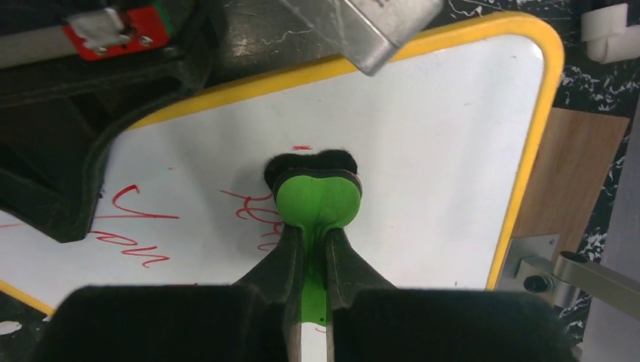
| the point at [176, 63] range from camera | 75 mm |
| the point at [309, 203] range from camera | 125 mm |
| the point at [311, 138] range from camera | 128 mm |
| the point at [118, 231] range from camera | 154 mm |
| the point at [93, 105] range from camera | 90 mm |
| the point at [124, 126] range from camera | 91 mm |
